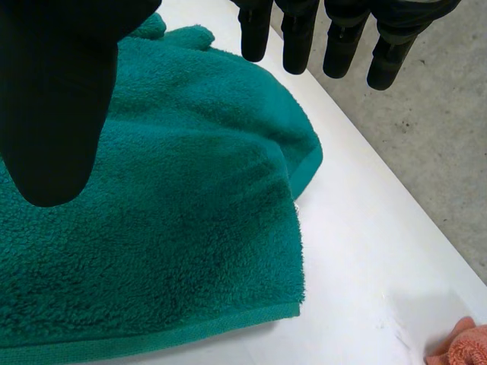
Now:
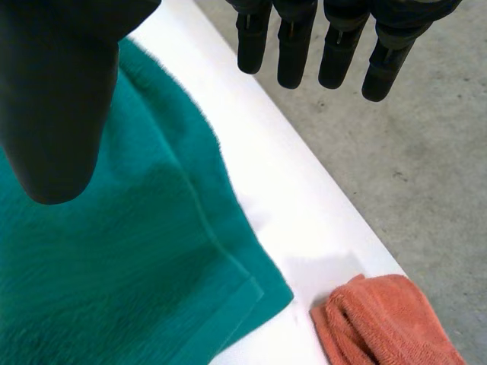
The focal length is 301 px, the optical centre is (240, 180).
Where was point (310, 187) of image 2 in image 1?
[399, 214]
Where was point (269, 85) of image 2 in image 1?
[347, 105]
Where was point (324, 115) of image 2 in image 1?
[409, 136]
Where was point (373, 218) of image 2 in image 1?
[467, 249]
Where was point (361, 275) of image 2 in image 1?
[470, 318]
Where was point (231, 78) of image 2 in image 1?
[310, 99]
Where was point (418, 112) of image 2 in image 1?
out of view
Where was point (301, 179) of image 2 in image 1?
[390, 205]
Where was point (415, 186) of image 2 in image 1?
out of view
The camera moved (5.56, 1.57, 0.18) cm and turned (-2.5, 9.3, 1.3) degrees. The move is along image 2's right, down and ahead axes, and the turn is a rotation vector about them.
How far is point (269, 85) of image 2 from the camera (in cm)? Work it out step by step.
Match in image 1: (347, 105)
Lens distortion: small
Without the rotation = (347, 105) rotated by (2.5, -9.3, -1.3) degrees = (294, 93)
Shift in x = 294 - 269 = 25 px
Pixels from centre = 294 - 240 = 54 px
Depth = (focal length × move right - pixels from centre × move ahead) / shift = (301 × 5.56 - 54 × 0.18) / 25 = (1673.56 - 9.72) / 25 = 1663.84 / 25 = 66.6 cm
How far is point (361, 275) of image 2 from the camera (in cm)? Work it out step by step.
Match in image 1: (470, 318)
Lens distortion: small
Without the rotation = (470, 318) rotated by (2.5, -9.3, -1.3) degrees = (400, 286)
Shift in x = 400 - 361 = 39 px
Pixels from centre = 400 - 240 = 160 px
Depth = (focal length × move right - pixels from centre × move ahead) / shift = (301 × 5.56 - 160 × 0.18) / 39 = (1673.56 - 28.8) / 39 = 1644.76 / 39 = 42.2 cm
